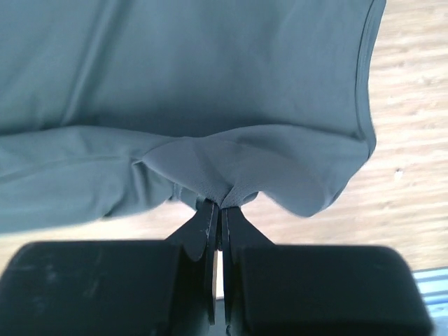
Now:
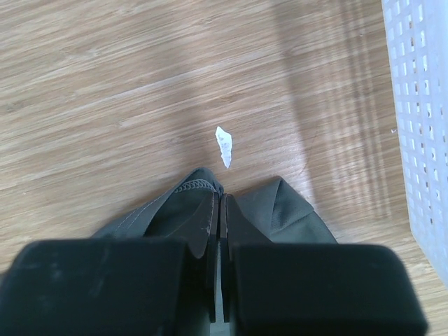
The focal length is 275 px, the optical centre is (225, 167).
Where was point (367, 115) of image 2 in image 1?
out of view
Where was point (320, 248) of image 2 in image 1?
on the gripper
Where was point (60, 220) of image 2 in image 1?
out of view
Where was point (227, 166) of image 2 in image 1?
out of view
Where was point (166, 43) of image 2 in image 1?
out of view
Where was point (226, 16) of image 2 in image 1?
out of view
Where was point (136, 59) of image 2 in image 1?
out of view
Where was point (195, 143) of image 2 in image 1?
out of view
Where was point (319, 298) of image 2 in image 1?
on the gripper
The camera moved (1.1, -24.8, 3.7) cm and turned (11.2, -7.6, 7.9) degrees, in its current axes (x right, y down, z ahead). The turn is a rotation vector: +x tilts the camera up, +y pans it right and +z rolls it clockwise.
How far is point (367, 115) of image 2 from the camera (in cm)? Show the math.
Same point in image 1: out of view, so can't triangulate
Depth by eye ≈ 18.6 cm
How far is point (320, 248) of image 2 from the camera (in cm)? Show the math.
Same point in image 1: it moves with the camera, so can't triangulate
Depth by eye ≈ 3.4 cm
